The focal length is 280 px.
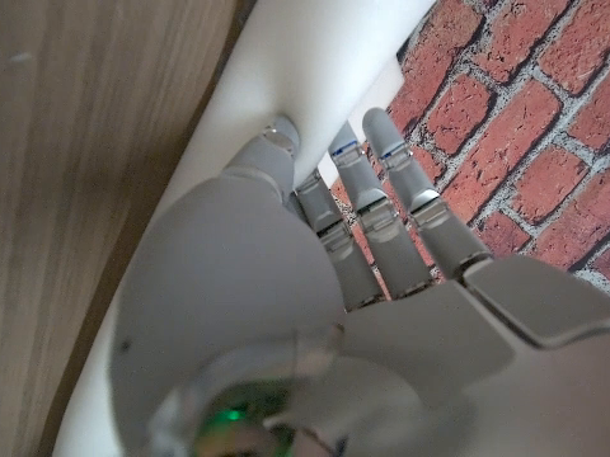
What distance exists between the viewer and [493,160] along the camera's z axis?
0.344 m

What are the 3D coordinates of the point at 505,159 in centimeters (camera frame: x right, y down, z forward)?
(25.4, -8.1, 33.9)

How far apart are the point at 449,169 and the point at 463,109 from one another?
0.226ft

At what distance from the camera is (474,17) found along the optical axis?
32.5 centimetres

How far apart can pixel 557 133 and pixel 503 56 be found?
10.7cm

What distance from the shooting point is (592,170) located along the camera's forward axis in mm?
311

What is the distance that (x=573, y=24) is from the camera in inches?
11.64

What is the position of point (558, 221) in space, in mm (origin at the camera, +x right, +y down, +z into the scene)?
(321, -8, 331)

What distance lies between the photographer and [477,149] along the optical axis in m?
0.348

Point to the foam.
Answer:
(313,76)

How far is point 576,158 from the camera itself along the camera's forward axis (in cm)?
31.5

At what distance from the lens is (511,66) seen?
32.1 cm

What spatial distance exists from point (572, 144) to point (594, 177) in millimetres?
45

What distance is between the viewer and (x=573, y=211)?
12.74 inches

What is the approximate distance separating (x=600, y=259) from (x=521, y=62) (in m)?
0.246
